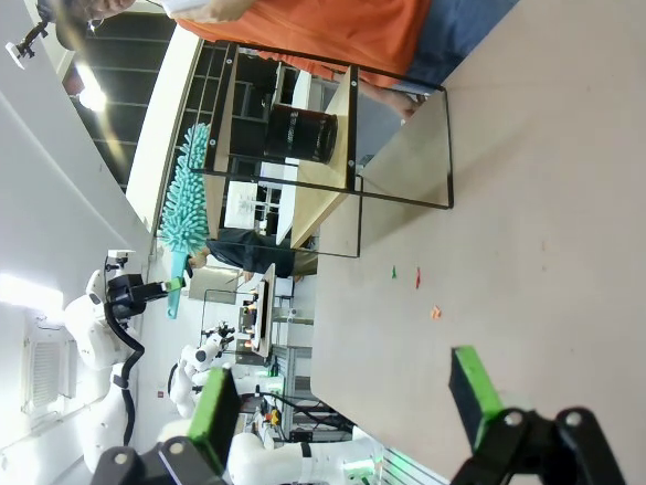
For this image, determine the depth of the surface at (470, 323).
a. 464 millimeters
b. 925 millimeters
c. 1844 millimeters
a. 464 millimeters
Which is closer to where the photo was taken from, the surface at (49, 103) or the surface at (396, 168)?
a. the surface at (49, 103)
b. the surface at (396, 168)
b. the surface at (396, 168)
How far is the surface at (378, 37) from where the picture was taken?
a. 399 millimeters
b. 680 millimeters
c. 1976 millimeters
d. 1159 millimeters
b. 680 millimeters
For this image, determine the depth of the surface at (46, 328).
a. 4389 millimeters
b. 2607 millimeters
b. 2607 millimeters
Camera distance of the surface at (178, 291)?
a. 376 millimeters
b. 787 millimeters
b. 787 millimeters
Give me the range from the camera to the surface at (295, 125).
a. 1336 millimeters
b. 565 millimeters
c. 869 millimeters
b. 565 millimeters
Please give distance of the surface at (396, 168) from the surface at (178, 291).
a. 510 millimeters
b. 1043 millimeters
a. 510 millimeters
